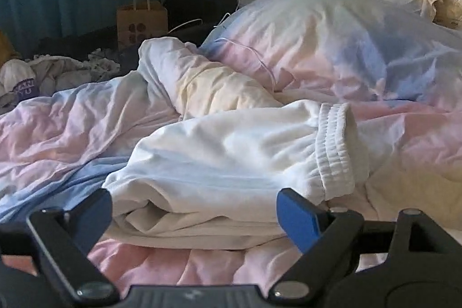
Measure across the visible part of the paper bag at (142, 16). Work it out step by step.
Real size ≈ 28.0 cm
Endpoints: (116, 26), (166, 9)
Size in pixels = √((166 - 116)² + (26 - 9)²) = 53 px
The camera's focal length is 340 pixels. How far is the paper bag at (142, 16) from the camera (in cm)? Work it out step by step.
Depth = focal length × real size / size in pixels = 340 × 28.0 / 53 = 179.6 cm
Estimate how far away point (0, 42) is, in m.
1.296
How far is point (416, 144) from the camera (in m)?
0.456
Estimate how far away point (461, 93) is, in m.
0.522
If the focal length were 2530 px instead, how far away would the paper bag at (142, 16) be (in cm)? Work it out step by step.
Depth = focal length × real size / size in pixels = 2530 × 28.0 / 53 = 1336.6 cm
